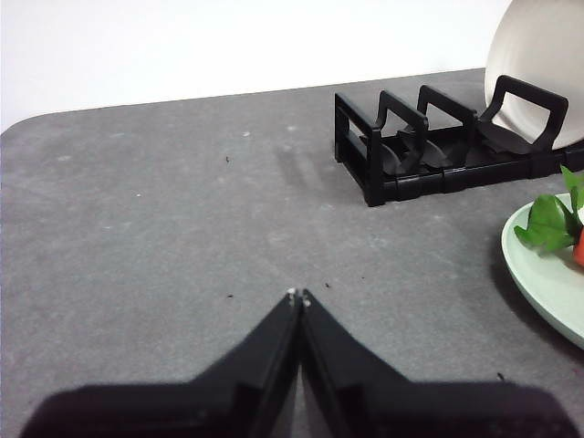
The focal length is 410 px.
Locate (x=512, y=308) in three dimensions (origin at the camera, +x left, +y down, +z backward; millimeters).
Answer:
(-144, 60, -282)

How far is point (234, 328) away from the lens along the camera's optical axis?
0.280 metres

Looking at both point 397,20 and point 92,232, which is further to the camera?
point 397,20

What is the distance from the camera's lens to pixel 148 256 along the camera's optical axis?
13.81 inches

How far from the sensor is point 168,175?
0.476m

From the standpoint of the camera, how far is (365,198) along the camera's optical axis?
408 millimetres

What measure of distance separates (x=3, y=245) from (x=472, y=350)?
396 millimetres

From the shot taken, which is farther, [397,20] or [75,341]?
[397,20]

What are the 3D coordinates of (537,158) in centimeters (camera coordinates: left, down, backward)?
(-24.0, -6.2, -42.0)

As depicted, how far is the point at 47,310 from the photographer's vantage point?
11.92 inches

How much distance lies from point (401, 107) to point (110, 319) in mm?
324

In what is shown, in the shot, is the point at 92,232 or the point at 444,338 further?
the point at 92,232

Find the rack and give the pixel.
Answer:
[401,156]

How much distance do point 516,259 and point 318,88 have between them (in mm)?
521

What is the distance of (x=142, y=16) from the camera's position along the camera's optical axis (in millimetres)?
645

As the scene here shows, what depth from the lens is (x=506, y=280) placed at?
30.4 cm

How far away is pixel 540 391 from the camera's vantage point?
0.057m

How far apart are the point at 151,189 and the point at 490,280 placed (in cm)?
34.2
